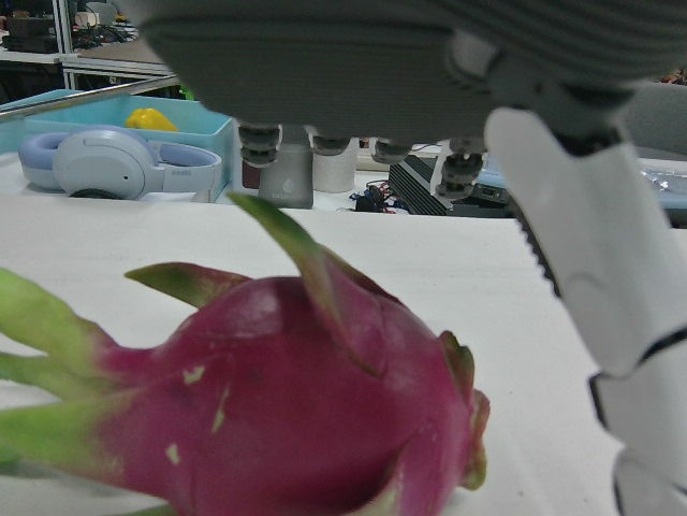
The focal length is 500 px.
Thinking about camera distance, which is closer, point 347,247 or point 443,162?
point 443,162

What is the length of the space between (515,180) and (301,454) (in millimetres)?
110

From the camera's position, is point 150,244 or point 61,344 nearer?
point 61,344

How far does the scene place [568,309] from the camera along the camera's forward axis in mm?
84

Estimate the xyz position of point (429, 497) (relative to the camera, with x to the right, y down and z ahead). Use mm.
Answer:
(27, 77, 159)

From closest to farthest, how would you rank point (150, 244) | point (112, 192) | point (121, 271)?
1. point (121, 271)
2. point (150, 244)
3. point (112, 192)

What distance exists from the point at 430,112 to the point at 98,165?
0.456 meters

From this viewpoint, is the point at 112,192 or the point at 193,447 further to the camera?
the point at 112,192

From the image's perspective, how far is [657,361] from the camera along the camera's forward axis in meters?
0.076

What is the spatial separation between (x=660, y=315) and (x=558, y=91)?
36 mm

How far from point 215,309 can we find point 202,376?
26mm

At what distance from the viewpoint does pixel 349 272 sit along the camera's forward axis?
0.195 metres

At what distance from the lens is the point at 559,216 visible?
0.078 m

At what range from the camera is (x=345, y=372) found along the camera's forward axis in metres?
0.159

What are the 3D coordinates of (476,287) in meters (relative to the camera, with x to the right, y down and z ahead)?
(0.103, 0.025, 0.392)

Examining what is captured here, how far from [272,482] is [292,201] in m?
0.565

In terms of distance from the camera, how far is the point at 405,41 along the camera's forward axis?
0.263 feet

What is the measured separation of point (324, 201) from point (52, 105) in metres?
0.401

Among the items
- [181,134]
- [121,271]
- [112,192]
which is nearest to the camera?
[121,271]

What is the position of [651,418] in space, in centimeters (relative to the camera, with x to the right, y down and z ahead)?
(5.1, 2.7, 8.3)

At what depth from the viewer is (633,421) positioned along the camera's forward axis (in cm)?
8.5

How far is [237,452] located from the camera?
15.2cm

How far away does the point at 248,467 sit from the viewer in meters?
0.152
